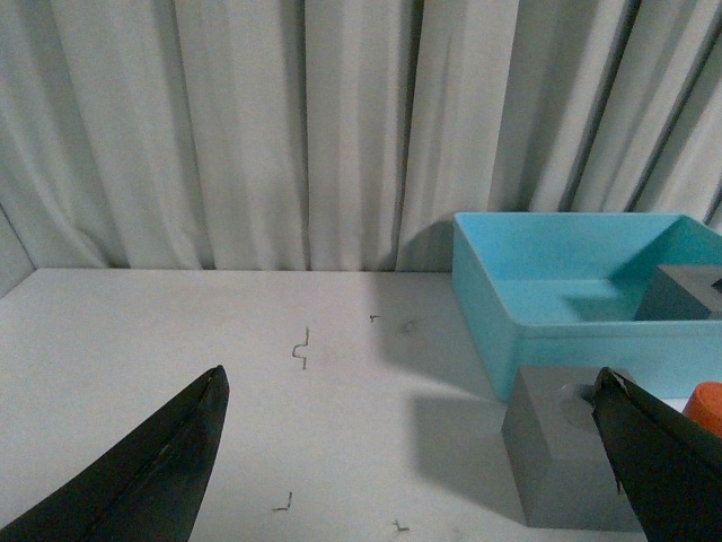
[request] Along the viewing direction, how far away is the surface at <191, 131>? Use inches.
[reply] 20.8 inches
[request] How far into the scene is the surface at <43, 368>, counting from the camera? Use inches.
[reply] 18.5 inches
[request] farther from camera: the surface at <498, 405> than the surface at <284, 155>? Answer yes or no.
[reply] no
